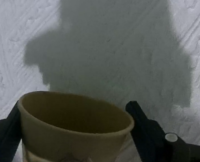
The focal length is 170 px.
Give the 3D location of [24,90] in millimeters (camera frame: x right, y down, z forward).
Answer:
(-76, 11, 164)

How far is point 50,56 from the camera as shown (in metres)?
0.160

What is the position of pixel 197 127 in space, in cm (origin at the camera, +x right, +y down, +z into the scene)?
(8.0, 4.0, 12.3)

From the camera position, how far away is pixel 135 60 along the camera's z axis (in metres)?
0.141

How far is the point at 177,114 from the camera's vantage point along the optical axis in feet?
0.421

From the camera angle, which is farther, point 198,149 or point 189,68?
point 189,68

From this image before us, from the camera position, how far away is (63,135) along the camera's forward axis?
0.071m

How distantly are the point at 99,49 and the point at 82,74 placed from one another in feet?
0.088

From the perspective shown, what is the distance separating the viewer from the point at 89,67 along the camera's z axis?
0.491ft

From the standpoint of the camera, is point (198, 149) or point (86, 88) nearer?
point (198, 149)

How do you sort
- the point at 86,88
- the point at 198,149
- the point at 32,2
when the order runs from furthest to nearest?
the point at 32,2 > the point at 86,88 > the point at 198,149

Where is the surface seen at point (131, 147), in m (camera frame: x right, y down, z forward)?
(0.027, 0.056, 0.135)

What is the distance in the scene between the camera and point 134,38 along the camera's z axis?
0.142 meters

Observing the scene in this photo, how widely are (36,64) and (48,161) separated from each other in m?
0.110

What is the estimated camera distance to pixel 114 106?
11.5 centimetres

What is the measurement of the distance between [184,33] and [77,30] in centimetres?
9.6

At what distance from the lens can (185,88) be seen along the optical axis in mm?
128

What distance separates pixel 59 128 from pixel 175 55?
4.24 inches

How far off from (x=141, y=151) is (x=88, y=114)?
0.173ft

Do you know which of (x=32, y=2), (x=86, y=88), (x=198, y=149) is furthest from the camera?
(x=32, y=2)

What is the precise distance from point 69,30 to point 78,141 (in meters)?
0.115

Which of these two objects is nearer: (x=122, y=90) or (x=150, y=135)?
(x=150, y=135)

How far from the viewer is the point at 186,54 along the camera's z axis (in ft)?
0.427
